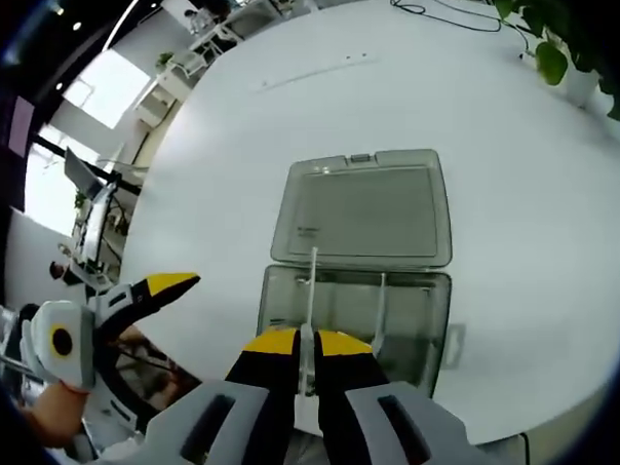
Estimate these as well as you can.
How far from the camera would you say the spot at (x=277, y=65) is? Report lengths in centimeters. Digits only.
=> 42.4
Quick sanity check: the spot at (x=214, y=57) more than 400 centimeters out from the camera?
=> No.
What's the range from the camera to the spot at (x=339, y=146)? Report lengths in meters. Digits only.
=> 0.263
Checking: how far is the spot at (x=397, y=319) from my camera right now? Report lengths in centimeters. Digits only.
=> 17.6
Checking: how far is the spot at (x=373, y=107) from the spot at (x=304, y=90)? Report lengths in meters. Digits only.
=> 0.148
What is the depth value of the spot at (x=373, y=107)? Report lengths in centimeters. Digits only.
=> 26.0
